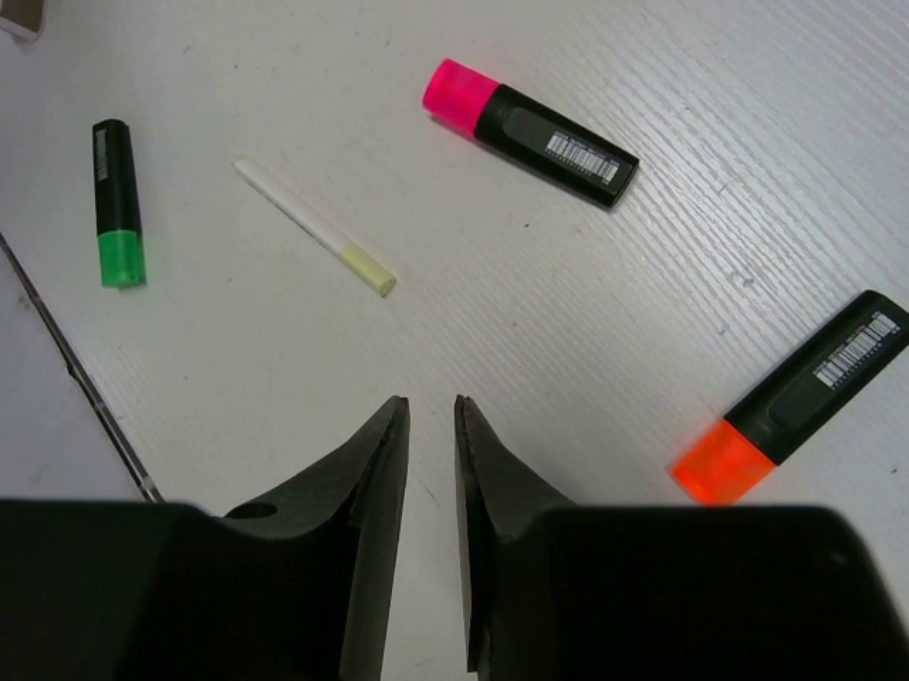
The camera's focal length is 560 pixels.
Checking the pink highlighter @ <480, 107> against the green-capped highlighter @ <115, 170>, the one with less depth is the pink highlighter.
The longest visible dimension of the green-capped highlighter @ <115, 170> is eleven centimetres.
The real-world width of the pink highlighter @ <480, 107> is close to three centimetres.
